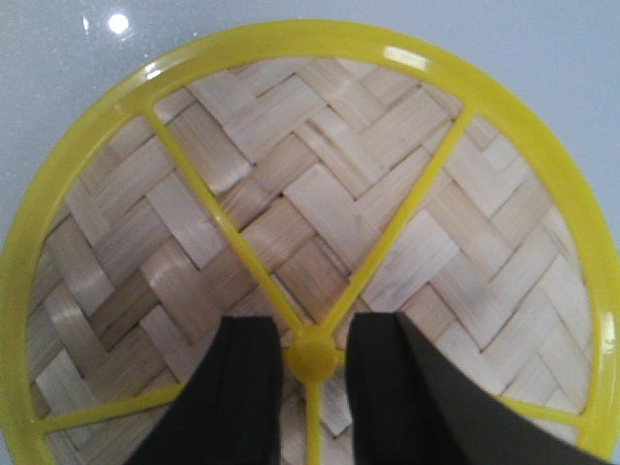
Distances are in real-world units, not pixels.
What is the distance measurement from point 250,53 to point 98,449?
0.455 feet

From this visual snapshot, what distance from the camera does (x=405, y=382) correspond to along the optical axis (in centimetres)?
9.0

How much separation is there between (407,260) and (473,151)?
4.6 centimetres

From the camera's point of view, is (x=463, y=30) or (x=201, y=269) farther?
(x=463, y=30)

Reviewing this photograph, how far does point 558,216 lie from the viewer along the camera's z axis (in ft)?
0.54

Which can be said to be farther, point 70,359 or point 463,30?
point 463,30

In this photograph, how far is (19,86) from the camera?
0.18 metres

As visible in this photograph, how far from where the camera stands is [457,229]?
155 millimetres

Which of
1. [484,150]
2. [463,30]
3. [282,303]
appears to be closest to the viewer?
[282,303]

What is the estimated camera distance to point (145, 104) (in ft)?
0.53

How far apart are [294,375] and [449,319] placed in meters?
0.05

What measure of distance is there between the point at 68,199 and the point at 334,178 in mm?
89

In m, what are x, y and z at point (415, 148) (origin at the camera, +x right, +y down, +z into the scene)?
(0.036, -0.024, 0.158)

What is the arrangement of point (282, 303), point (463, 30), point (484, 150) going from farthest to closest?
point (463, 30), point (484, 150), point (282, 303)

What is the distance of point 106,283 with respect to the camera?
6.04 inches

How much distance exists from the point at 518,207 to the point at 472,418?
4.18 inches

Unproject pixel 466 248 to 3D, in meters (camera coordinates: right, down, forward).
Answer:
(0.051, 0.009, 0.154)

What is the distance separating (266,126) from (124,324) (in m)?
0.08

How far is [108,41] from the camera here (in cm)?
18.7

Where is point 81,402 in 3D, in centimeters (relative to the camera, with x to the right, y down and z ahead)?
(-7.2, 5.8, 15.3)

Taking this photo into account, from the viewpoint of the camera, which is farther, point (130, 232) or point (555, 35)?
point (555, 35)

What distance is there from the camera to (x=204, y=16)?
0.19m

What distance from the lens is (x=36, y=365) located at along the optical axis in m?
0.16
